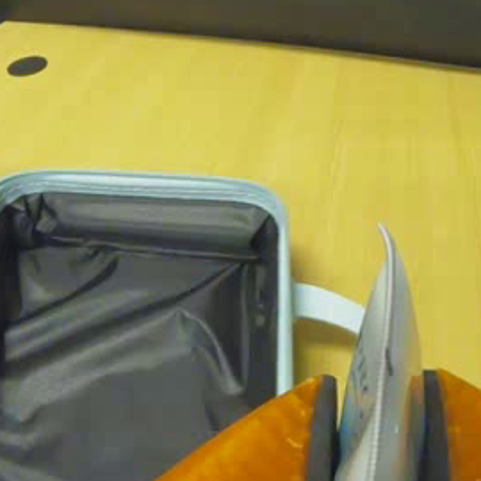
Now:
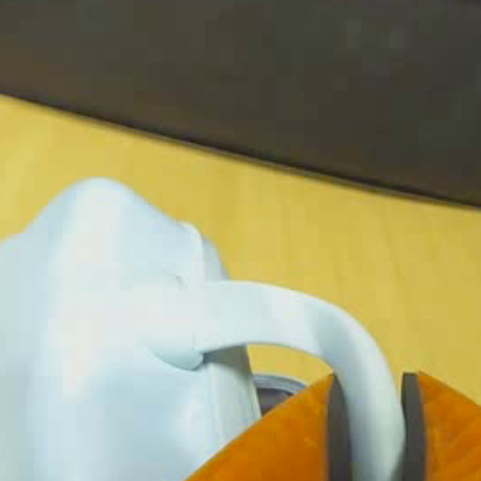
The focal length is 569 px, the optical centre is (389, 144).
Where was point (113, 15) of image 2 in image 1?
out of view
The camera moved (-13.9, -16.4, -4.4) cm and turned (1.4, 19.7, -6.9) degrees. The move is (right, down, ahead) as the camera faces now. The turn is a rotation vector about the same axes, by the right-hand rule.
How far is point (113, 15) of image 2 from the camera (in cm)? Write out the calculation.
In image 1: out of view, so can't triangulate
Depth by eye: about 53.4 cm
